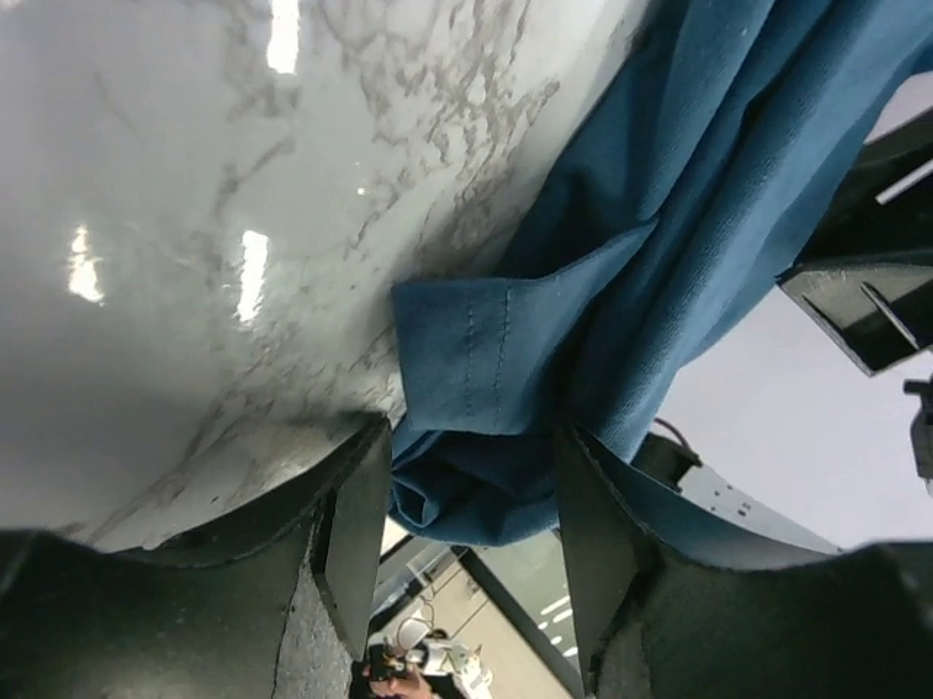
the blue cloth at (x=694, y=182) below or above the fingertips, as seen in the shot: Above.
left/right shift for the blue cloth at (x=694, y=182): Right by 4.2 centimeters.
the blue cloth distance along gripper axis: 1.0 centimeters.
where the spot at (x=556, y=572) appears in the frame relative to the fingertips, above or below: Below.
